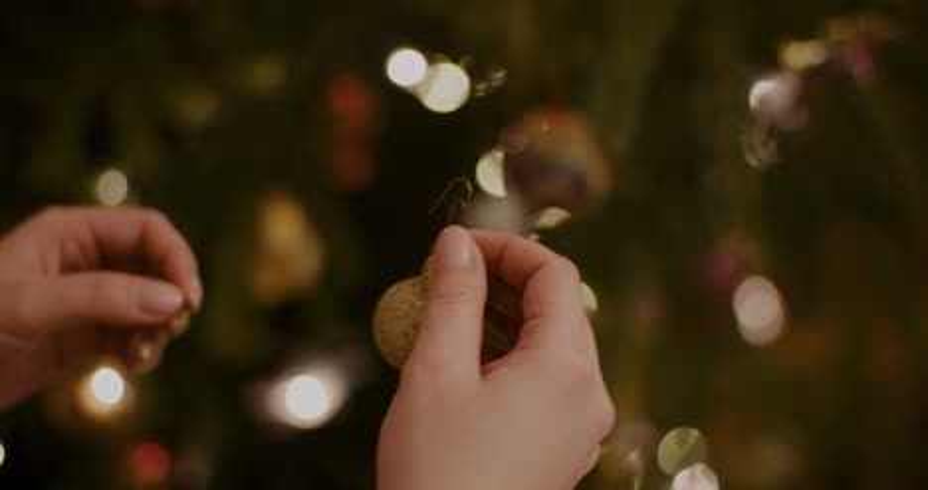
Give me the range from the camera to the gold ornament @ (399, 318). In centimetres, please. Leave out the unit. Answer: 40.9
